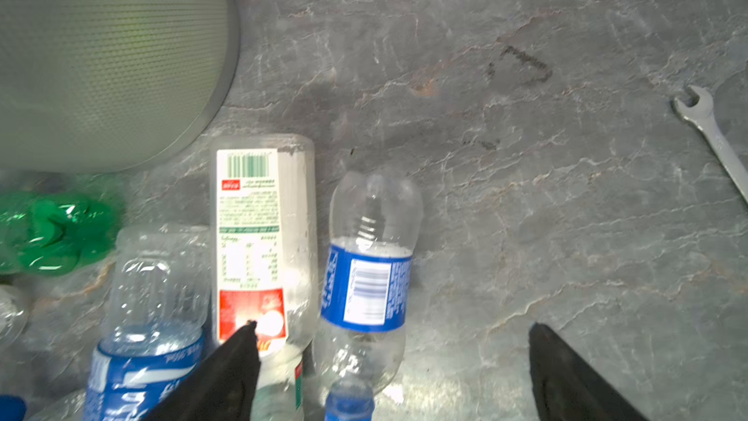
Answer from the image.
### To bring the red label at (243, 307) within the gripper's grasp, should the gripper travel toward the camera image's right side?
no

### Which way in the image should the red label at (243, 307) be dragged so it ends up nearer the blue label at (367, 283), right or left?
right

